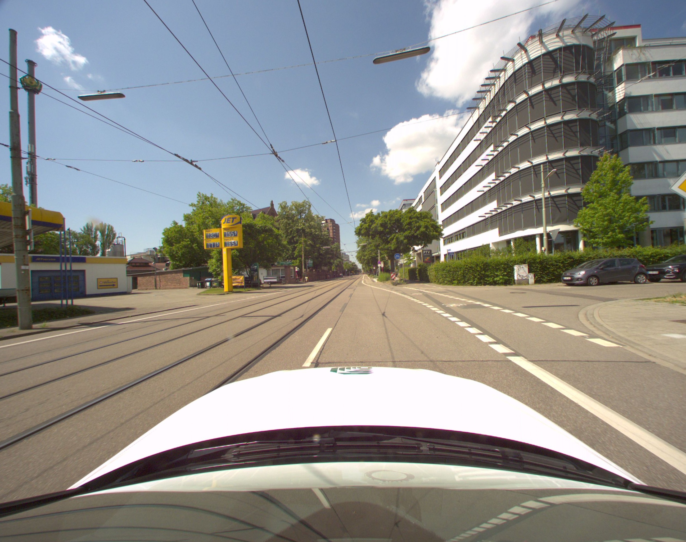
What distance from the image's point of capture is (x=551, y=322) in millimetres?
6415

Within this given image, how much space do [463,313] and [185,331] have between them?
8853 millimetres

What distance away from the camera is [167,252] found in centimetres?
4277

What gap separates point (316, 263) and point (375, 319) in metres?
68.9

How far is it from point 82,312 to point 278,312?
1077cm

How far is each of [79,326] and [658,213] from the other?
1669 inches

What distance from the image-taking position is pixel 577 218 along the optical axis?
20437mm

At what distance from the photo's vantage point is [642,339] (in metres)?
4.81

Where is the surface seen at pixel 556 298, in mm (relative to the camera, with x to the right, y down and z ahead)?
(8513, 1163, 10480)

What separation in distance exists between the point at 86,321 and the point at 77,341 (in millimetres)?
5899

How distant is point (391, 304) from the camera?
11304mm

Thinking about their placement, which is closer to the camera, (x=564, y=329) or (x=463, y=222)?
(x=564, y=329)

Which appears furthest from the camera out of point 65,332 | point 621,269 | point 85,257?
point 85,257

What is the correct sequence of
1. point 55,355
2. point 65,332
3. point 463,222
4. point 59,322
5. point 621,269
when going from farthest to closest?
point 463,222, point 621,269, point 59,322, point 65,332, point 55,355

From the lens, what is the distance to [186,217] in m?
49.3

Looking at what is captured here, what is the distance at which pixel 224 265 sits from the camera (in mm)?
26344

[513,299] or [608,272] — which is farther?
[608,272]

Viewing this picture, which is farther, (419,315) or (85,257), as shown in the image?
(85,257)

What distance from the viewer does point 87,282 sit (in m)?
28.5

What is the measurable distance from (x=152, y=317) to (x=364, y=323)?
34.2 feet

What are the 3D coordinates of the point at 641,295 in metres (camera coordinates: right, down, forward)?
(11.49, 1.01, 10.04)

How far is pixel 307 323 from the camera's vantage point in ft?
26.4

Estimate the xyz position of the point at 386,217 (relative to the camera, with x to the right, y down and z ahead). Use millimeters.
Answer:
(4651, -6136, 30774)
